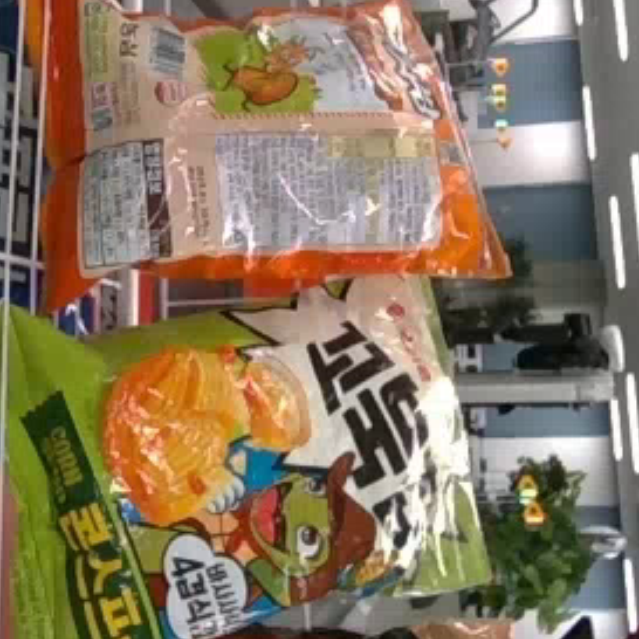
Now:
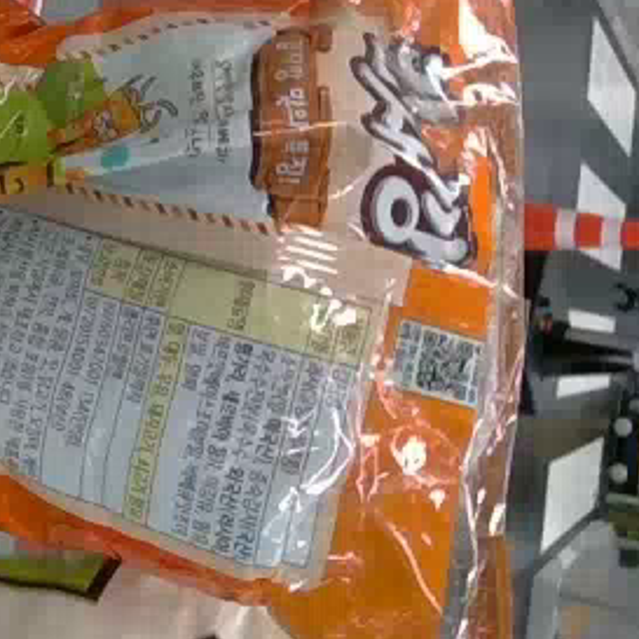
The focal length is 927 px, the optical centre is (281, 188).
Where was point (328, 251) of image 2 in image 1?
[402, 119]
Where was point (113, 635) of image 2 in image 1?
[308, 320]
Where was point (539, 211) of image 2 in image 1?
hidden
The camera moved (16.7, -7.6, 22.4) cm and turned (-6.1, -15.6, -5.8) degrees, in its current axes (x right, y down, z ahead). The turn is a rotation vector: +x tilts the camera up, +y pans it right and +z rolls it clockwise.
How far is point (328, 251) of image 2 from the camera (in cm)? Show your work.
In image 1: (402, 119)
Lens distortion: small
Without the rotation = (402, 119) rotated by (6.1, 15.6, 5.8) degrees = (691, 36)
Parallax in x = 691 - 328 = 363 px
Pixels from centre = 691 - 281 = 410 px
Depth = (focal length * move right - pixels from centre * move ahead) / parallax = (927 * 16.7 - 410 * 22.4) / 363 = (15480.9 - 9184) / 363 = 6296.9 / 363 = 17.3 cm
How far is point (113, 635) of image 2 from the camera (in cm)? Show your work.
In image 1: (308, 320)
Lens distortion: small
Without the rotation = (308, 320) rotated by (6.1, 15.6, 5.8) degrees = (558, 239)
Parallax in x = 558 - 113 = 445 px
Pixels from centre = 558 - 281 = 277 px
Depth = (focal length * move right - pixels from centre * move ahead) / parallax = (927 * 16.7 - 277 * 22.4) / 445 = (15480.9 - 6204.8) / 445 = 9276.1 / 445 = 20.8 cm
